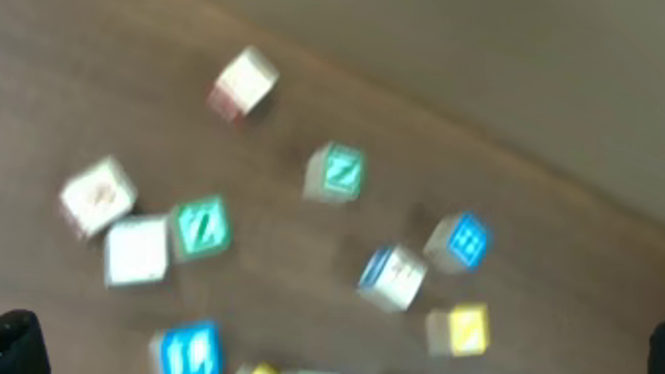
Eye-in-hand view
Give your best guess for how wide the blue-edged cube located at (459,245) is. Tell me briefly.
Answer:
roughly 0.040 metres
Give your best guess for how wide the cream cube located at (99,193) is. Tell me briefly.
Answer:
roughly 0.038 metres
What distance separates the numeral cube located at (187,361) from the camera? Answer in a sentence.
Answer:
Its depth is about 0.359 metres.
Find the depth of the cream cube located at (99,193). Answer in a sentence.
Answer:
The cream cube located at (99,193) sits about 0.365 metres away.
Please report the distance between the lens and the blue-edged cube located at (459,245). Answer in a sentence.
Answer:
It's about 0.472 metres away.
